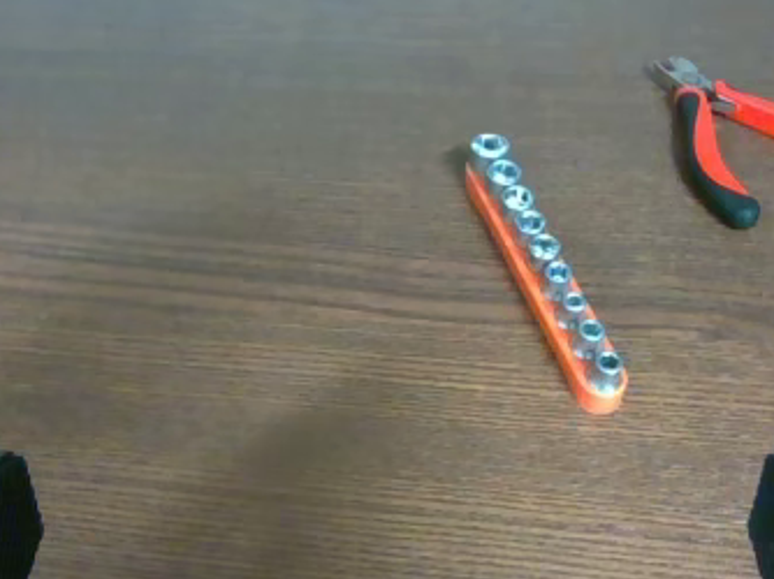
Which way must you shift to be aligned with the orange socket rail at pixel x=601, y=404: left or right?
right
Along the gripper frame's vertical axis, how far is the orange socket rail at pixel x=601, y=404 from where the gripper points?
down 0.085 m
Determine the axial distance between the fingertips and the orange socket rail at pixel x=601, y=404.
around 0.124 m
